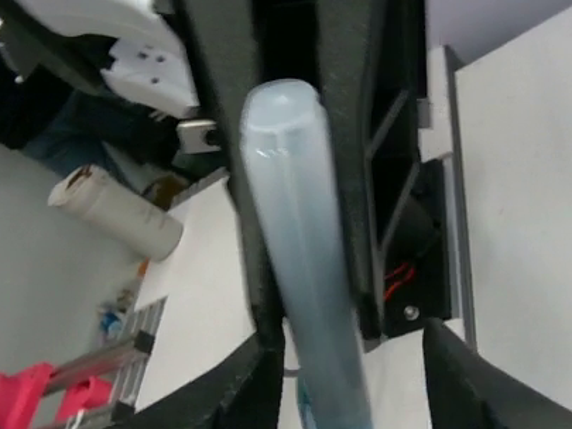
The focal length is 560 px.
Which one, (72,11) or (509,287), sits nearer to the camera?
(72,11)

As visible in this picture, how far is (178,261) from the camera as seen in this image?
921 mm

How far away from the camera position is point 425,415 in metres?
0.43

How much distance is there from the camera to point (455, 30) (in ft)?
2.23

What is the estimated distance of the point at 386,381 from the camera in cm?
48.2

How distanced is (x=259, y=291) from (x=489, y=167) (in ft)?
1.51

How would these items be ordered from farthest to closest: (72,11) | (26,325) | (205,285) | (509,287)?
1. (26,325)
2. (205,285)
3. (509,287)
4. (72,11)

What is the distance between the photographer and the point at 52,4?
37.7cm

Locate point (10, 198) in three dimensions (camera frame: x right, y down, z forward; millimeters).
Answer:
(-1093, -60, 2383)

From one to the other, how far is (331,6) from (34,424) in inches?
40.88

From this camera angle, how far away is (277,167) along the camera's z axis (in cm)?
11.1

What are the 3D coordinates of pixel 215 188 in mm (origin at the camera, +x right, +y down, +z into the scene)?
(-116, -43, 967)

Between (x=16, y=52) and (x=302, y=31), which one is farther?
(x=16, y=52)

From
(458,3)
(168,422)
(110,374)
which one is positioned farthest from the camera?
(110,374)

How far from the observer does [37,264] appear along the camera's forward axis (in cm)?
239.2

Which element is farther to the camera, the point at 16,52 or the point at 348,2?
the point at 16,52

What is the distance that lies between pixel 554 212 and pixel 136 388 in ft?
2.01

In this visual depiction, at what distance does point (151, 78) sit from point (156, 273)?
0.59 meters

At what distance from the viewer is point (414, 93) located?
0.16 metres

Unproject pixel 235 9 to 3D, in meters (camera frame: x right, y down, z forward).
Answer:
(-0.012, -0.049, 0.138)

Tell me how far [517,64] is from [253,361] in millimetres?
582

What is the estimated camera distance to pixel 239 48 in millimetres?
140

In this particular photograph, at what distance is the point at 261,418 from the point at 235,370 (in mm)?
11
